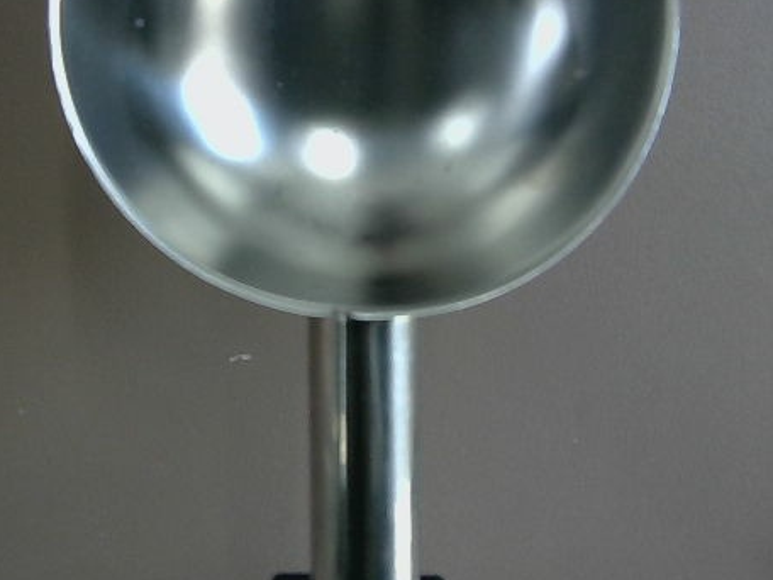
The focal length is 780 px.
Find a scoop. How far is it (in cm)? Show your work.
Pixel: (365, 22)
Opposite edges: (109, 193), (621, 193)
Apparent size = 621 - 109 = 512 px
Physical size ~ 8.8 cm
Distance = focal length * physical size / apparent size = 780 * 8.8 / 512 = 13.4 cm
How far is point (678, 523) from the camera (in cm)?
22.8
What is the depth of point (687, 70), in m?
0.204
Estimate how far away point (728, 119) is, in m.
0.207
